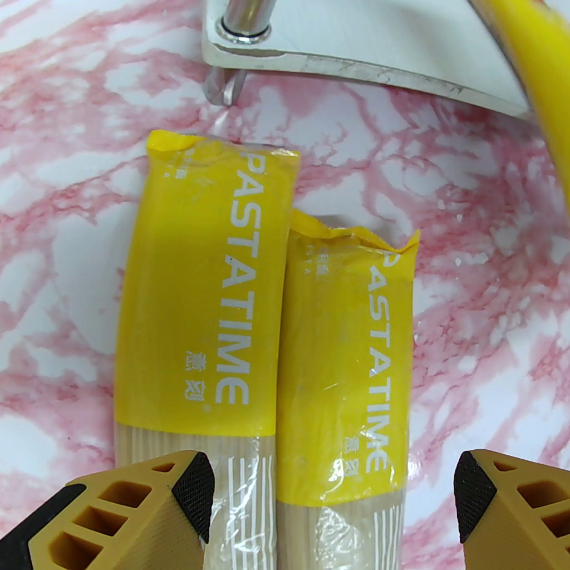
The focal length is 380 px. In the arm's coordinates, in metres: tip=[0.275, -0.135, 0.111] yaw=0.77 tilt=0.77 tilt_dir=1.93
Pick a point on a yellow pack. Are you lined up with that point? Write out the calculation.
Yellow pack: at (345, 329)
Going straight down, the gripper lands at: (249, 421)
Error right in the picture ≈ 0.050 m
Error up in the picture ≈ 0.045 m
Picture right, in the arm's axes = (cos(yaw), sin(yaw)) = (cos(0.77), sin(0.77)) = (0.718, 0.696)
Picture up, in the arm's axes = (-sin(yaw), cos(yaw)) = (-0.696, 0.718)
Move = error right × picture right + error up × picture up = 0.050 × (0.718, 0.696) + 0.045 × (-0.696, 0.718) = (0.005, 0.067) m
Target = tip + move = (0.275, -0.135) + (0.005, 0.067) = (0.280, -0.068) m
Distance to move = √(0.005² + 0.067²) = 0.067 m
Lined up (within 0.02 m)? 0.067 ≥ 0.02, so no
